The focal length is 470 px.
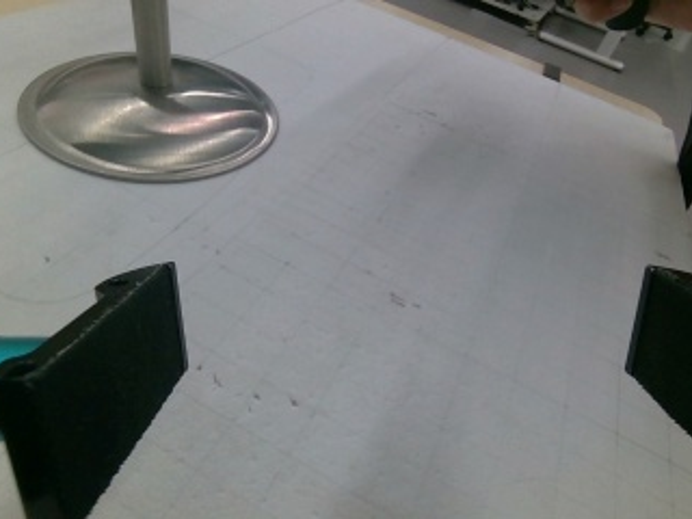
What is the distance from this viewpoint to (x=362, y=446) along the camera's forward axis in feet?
0.581

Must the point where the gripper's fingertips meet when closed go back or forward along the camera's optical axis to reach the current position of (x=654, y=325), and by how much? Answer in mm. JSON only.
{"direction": "back", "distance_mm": 39}

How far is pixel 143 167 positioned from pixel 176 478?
0.546 feet

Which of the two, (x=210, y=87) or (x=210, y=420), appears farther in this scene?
(x=210, y=87)

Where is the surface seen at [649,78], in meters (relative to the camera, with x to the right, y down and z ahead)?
(1.748, -1.040, 2.631)

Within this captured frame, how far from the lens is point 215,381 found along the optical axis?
18.3cm

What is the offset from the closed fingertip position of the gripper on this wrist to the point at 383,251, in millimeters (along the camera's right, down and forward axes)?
(8, -12, 140)

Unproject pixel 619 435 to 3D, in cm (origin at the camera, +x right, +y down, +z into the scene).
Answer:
(12.1, 7.8, 20.3)

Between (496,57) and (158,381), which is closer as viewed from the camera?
(158,381)

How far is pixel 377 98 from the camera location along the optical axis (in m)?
0.375

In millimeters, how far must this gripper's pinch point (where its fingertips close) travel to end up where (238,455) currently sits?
96

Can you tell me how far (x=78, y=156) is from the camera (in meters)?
0.251

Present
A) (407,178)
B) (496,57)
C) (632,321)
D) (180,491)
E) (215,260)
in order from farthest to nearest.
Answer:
(496,57)
(407,178)
(632,321)
(215,260)
(180,491)

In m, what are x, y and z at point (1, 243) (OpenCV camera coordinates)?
(-0.150, -0.007, 0.207)

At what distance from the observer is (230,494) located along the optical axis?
157 mm

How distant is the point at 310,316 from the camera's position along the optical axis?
214 millimetres

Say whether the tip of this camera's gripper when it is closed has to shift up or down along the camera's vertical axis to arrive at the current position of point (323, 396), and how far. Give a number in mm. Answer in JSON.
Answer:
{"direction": "down", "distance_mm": 47}

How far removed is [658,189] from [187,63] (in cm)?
37.6

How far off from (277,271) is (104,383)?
6.25 inches

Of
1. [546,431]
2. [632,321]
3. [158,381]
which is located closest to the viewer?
[158,381]

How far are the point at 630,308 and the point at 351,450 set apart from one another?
0.189 meters

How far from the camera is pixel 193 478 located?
158mm

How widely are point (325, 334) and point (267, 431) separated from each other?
0.166ft

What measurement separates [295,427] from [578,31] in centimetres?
350.5

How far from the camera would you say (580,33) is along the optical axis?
2.928 meters

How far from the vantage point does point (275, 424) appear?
17.6 cm

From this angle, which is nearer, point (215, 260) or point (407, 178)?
point (215, 260)
